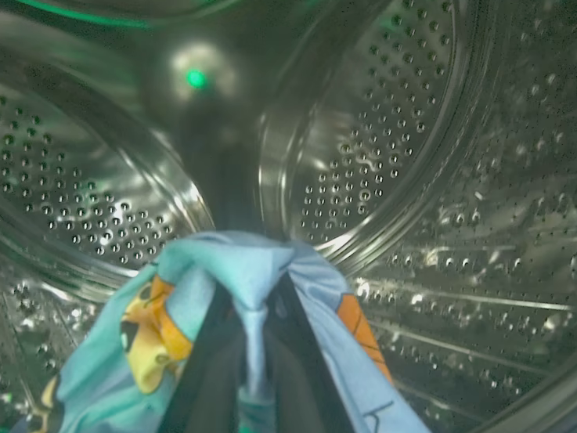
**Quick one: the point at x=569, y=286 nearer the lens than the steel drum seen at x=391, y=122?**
Yes.

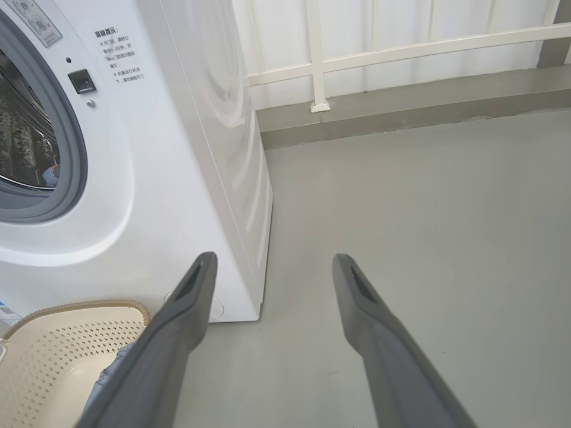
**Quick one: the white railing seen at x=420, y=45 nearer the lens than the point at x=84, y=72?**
No.

